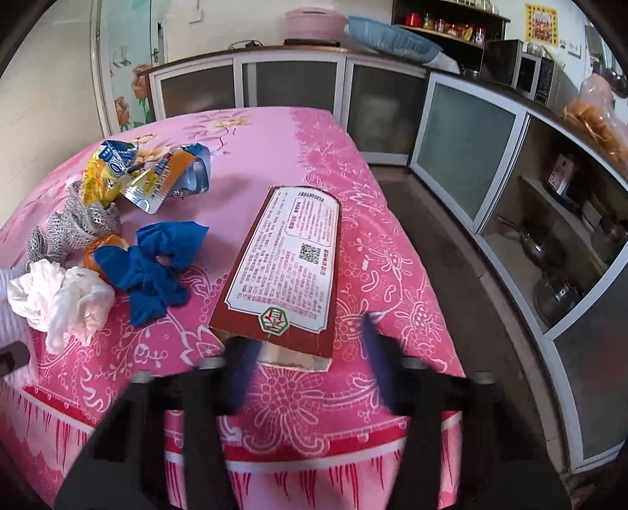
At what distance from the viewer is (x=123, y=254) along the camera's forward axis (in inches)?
5.04

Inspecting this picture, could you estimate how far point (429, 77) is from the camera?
0.872 meters

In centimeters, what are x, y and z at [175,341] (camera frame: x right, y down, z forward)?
(-8.2, 5.1, 12.0)

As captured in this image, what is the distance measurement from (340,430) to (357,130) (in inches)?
50.84

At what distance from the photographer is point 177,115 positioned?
882mm

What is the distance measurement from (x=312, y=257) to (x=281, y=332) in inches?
1.78

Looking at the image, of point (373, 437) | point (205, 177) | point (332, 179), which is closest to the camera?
point (373, 437)

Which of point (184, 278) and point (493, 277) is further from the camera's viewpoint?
point (493, 277)

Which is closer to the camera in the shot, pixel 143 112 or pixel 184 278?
pixel 184 278

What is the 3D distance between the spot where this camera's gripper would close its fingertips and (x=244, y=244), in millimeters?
58

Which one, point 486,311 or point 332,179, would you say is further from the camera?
point 486,311

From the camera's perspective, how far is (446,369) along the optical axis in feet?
0.404

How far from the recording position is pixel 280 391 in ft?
0.354

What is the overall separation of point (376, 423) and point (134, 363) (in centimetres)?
14.0

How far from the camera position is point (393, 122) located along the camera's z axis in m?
1.112

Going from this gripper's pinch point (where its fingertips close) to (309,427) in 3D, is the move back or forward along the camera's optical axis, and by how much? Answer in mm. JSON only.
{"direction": "back", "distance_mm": 34}

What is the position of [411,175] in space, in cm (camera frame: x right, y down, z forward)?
(56.9, -46.6, 128.2)

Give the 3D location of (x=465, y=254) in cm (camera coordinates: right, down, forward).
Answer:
(67.9, -0.5, 92.9)

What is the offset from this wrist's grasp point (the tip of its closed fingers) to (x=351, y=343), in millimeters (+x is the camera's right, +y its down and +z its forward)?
(20, 14, 1)

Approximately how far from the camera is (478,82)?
1.968 ft

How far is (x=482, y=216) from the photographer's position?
0.789 metres

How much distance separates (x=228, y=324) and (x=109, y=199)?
221mm

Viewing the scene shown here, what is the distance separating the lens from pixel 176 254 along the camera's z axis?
13.2cm

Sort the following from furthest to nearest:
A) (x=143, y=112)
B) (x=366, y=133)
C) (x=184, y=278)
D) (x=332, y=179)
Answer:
1. (x=143, y=112)
2. (x=366, y=133)
3. (x=332, y=179)
4. (x=184, y=278)

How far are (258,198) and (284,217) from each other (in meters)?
0.090

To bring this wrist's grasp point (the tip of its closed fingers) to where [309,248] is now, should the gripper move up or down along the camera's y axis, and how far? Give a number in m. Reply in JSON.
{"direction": "up", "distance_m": 0.040}

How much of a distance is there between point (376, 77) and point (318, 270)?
1.212 metres
